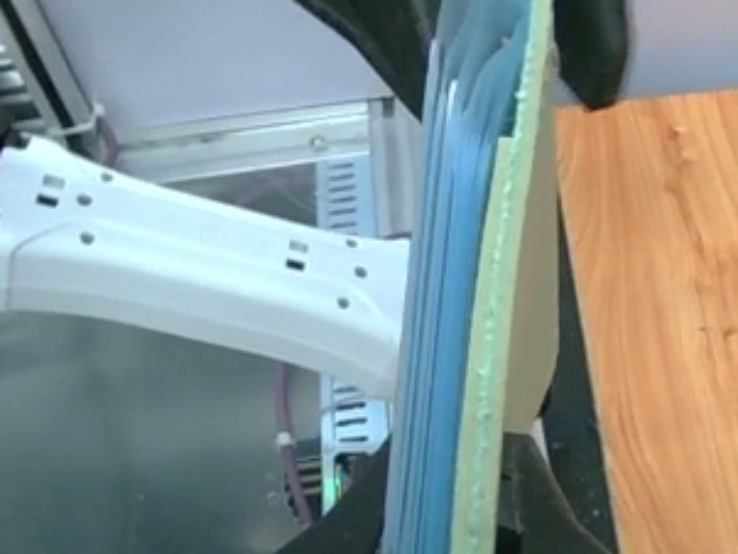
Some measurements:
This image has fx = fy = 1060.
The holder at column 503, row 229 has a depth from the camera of 93 mm.
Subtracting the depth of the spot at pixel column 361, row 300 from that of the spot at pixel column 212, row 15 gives 270 mm.
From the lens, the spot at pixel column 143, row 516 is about 609 mm away.
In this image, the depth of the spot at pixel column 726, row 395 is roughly 593 mm.
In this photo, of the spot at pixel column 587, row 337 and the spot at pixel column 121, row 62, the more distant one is the spot at pixel column 121, row 62.
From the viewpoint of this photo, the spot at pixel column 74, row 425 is 656 mm away.
